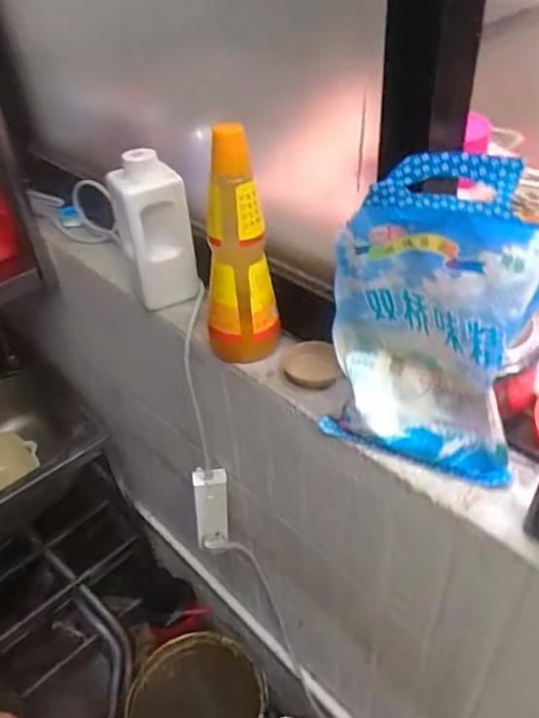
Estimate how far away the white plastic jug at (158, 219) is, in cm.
78.7
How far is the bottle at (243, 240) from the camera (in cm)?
66.7
